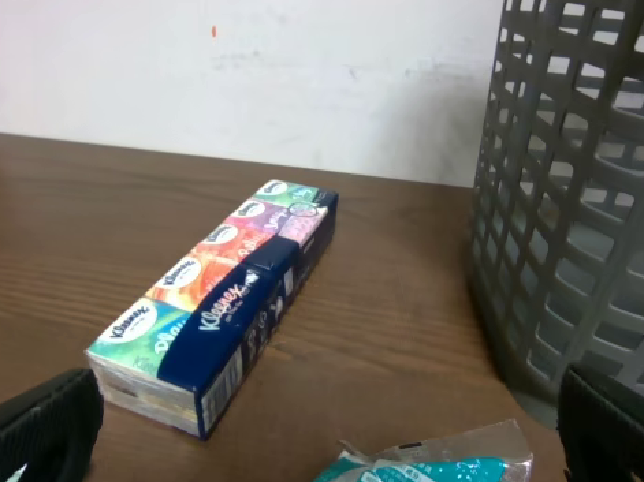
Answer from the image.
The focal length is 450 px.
> With depth held fixed, what translation aligns the gripper with the pale green packet at x=481, y=456?
Options: 7.1 cm to the right, 8.8 cm up | 7.1 cm to the left, 8.8 cm up | 7.1 cm to the right, 8.8 cm down | 7.1 cm to the left, 8.8 cm down
7.1 cm to the right, 8.8 cm down
> Quick check: fingertips to the pale green packet at x=481, y=456, along the approach axis, how far?
Options: 5.3 cm | 3.4 cm
5.3 cm
> Forward gap along the gripper's axis between gripper tips and the tissue box at x=175, y=352?
Options: 6.6 cm | 12.6 cm | 24.1 cm
12.6 cm
> Can you see if the tissue box at x=175, y=352 is left of the fingertips?
Options: Yes | No
Yes
